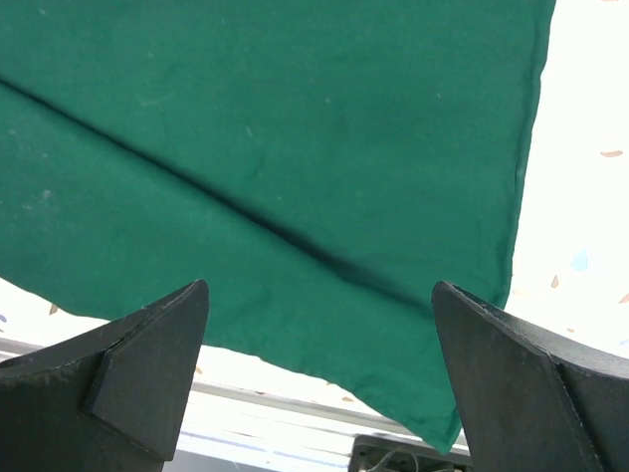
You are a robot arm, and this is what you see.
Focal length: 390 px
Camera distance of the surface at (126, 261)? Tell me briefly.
Depth: 339 mm.
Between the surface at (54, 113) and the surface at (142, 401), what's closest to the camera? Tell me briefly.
Should be the surface at (142, 401).
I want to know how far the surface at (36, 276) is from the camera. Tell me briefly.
The depth is 364 mm.
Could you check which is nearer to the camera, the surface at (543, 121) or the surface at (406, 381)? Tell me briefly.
Going with the surface at (543, 121).
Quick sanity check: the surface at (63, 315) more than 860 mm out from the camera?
no
